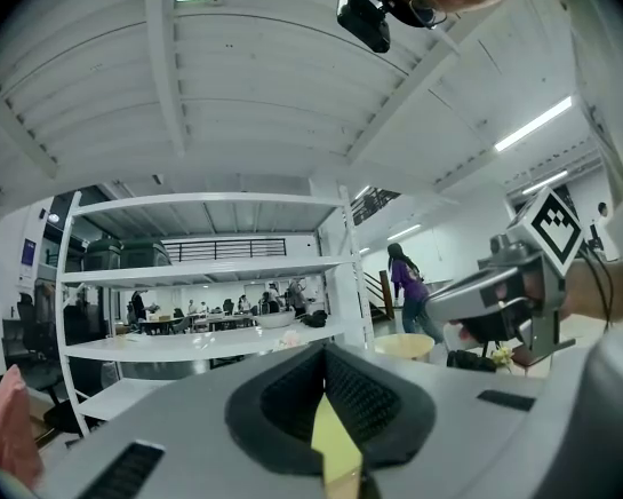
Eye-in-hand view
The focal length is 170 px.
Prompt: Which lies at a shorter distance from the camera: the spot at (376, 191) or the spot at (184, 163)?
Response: spot at (184, 163)

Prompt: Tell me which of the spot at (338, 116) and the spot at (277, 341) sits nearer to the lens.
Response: spot at (277, 341)

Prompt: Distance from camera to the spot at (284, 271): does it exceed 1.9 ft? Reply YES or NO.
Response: YES.

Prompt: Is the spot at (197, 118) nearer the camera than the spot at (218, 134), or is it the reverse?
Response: spot at (197, 118)

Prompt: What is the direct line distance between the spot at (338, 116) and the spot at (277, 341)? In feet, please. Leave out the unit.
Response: 6.6

